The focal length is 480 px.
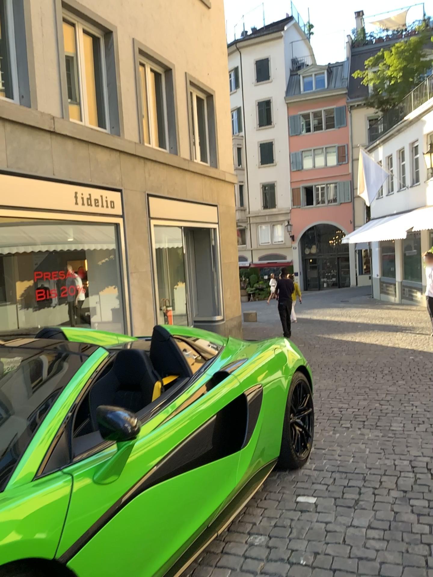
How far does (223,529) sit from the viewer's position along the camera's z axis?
2.59 m

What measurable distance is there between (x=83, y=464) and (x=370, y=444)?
285cm

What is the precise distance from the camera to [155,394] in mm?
2570

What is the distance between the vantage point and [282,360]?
3.25 meters

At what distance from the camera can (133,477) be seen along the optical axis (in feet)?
5.79

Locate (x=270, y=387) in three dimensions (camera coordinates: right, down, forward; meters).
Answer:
(0.34, 0.65, 2.96)

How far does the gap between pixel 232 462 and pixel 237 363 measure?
0.62m

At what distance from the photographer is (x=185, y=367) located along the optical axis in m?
2.69

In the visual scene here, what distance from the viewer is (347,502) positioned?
283cm

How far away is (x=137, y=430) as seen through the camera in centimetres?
197

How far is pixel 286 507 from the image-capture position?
283cm

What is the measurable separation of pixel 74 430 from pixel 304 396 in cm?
231

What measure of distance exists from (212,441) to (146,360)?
68cm

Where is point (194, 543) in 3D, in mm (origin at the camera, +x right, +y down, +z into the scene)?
(-100, 1213, 2232)

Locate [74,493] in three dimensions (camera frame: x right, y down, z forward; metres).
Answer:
(-0.45, 0.68, 1.53)

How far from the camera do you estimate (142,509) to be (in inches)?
71.3
